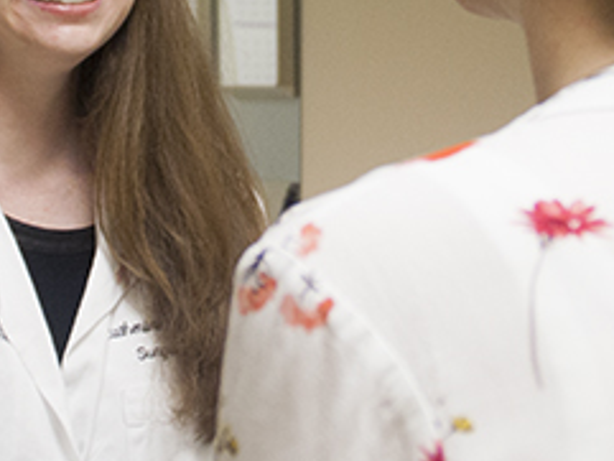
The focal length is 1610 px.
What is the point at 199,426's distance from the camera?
1621mm

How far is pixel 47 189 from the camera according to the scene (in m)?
1.73

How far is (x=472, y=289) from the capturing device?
2.11 feet

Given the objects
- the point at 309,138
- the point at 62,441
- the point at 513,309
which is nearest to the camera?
the point at 513,309

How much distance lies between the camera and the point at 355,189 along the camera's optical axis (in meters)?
0.67

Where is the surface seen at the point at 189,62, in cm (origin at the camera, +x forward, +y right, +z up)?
(180, -13, 19)

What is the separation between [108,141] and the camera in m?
1.73

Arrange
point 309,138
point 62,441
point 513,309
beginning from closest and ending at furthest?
1. point 513,309
2. point 62,441
3. point 309,138

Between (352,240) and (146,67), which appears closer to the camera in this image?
(352,240)

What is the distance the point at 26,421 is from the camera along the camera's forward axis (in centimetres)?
154

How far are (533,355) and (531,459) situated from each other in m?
0.04

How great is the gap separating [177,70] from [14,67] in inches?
7.2

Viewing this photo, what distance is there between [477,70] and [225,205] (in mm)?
1463

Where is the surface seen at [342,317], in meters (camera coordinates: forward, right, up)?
(0.65, 0.01, -0.03)

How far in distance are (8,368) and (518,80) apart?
1806mm

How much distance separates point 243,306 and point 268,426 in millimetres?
51

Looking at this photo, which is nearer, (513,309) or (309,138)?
(513,309)

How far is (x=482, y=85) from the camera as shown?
10.3ft

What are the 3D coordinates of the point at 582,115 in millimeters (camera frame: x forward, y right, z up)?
(695, 118, 50)

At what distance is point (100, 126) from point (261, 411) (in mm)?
1120

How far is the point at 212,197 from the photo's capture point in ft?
5.73

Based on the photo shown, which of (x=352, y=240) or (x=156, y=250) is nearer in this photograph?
(x=352, y=240)

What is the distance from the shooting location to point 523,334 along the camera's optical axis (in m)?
0.64
